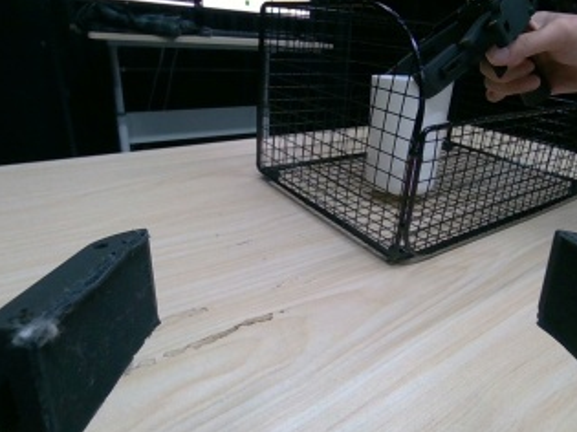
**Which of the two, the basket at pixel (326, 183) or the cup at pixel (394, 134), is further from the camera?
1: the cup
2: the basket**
2

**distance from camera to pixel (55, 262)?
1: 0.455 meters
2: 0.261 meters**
2

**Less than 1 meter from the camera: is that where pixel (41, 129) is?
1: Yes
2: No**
2

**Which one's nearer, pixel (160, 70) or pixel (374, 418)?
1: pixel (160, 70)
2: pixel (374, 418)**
2

